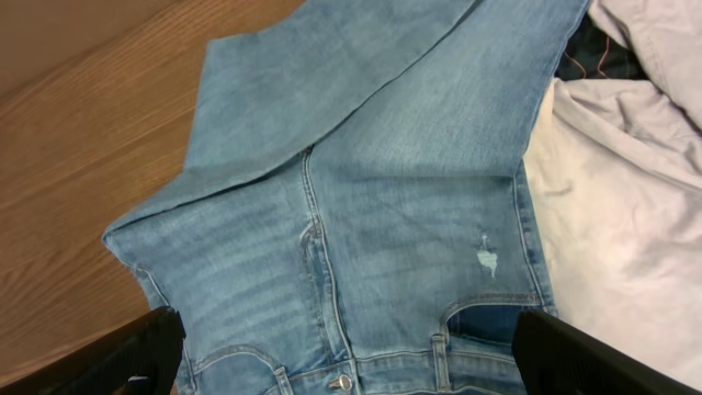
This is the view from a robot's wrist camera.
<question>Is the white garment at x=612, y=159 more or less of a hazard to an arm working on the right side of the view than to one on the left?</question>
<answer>More</answer>
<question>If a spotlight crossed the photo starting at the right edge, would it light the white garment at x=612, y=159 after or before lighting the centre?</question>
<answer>Before</answer>
